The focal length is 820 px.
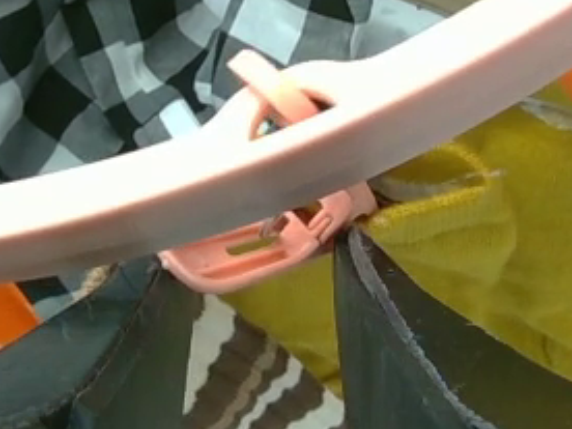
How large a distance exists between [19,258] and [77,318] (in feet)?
0.038

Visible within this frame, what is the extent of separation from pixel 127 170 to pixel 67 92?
0.489 meters

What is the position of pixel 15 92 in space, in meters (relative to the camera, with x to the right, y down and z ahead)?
(-0.173, -0.078, 0.514)

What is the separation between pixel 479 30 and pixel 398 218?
5.2cm

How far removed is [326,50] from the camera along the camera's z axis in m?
0.474

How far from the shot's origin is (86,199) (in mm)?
88

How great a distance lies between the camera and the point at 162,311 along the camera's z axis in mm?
110

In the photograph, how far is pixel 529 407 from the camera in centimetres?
7.3

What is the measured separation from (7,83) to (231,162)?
17.98 inches

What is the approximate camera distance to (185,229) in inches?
3.84

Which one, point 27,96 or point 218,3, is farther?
point 218,3

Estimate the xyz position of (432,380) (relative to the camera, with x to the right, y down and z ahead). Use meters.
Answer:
(0.014, 0.016, 0.082)

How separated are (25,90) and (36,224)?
0.466 metres

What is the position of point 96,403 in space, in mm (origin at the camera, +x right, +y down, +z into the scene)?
(-17, 17, 74)

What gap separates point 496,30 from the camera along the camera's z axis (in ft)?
0.285

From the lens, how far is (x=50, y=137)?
551 millimetres

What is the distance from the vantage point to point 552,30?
0.289 feet

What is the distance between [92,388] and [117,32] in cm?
49.2

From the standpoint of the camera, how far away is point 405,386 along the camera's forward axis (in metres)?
0.082
